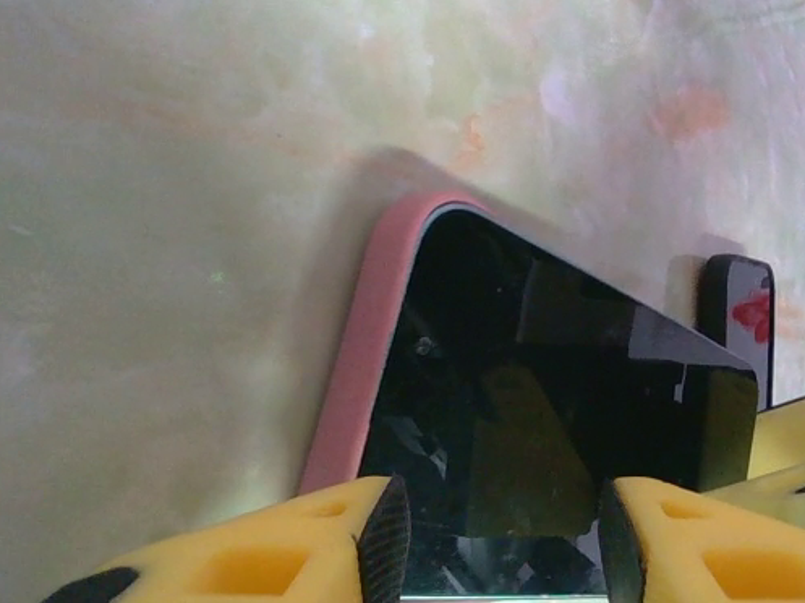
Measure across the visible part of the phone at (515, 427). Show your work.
Actual size ≈ 7.9 cm
Endpoints: (417, 598), (601, 281)
Size in pixels = √((601 - 417)² + (598 - 281)²) = 367 px
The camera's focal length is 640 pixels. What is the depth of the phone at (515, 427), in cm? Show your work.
Depth = focal length × actual size / size in pixels = 640 × 7.9 / 367 = 13.8 cm
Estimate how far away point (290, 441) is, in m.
0.10
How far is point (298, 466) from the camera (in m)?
0.11
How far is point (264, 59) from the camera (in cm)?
10.2
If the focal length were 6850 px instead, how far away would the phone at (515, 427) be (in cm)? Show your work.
Depth = focal length × actual size / size in pixels = 6850 × 7.9 / 367 = 147.5 cm
